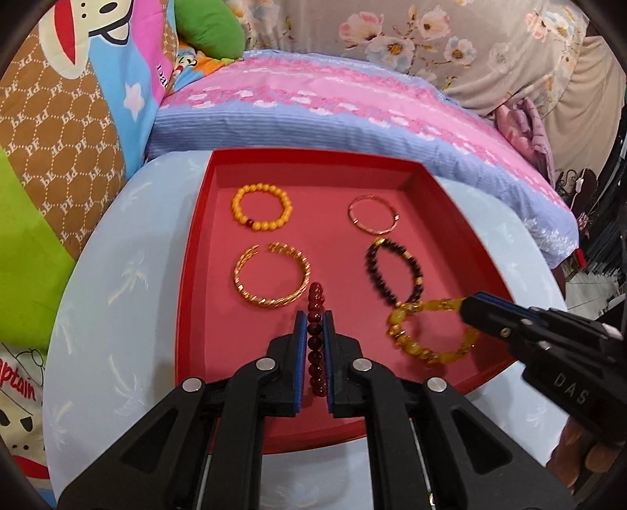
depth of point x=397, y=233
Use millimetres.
around 244 millimetres

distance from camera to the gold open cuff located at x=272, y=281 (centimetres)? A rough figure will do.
around 19 centimetres

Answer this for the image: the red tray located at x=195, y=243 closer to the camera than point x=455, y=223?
yes

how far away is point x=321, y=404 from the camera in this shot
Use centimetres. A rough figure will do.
around 13 centimetres

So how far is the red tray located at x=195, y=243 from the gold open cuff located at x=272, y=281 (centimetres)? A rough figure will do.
around 7 centimetres

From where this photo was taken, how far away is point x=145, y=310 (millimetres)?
around 150 millimetres

